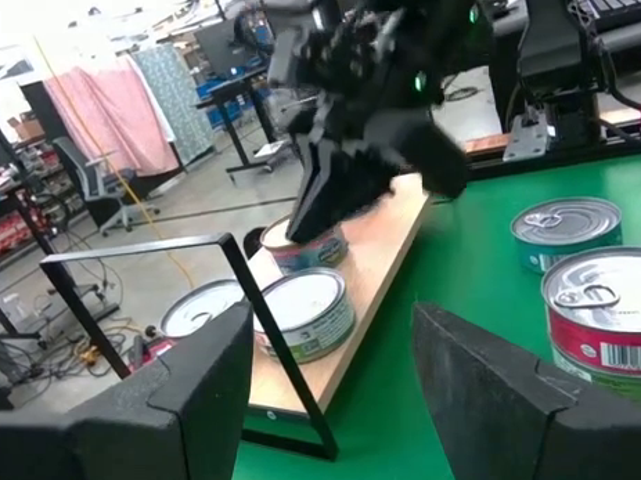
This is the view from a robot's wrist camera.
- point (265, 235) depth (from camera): 0.48 meters
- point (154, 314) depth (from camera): 2.56 meters
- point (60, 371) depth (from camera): 2.39 meters
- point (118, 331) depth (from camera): 2.54 meters
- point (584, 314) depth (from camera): 0.26 meters
